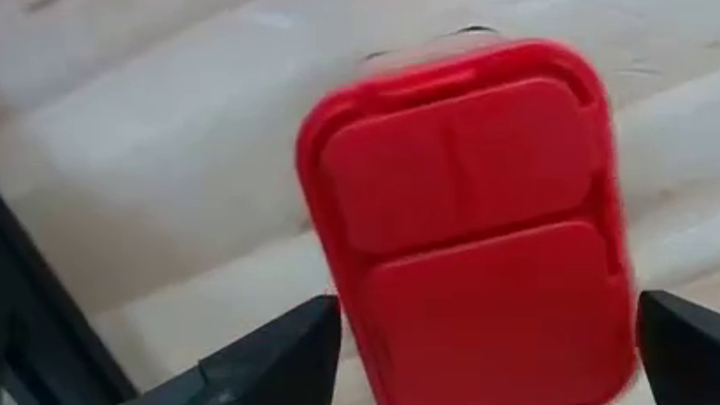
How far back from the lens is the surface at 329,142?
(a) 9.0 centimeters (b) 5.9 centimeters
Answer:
a
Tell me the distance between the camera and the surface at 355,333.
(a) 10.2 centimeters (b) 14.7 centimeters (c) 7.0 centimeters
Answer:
a
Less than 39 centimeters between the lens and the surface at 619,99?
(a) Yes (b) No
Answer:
a
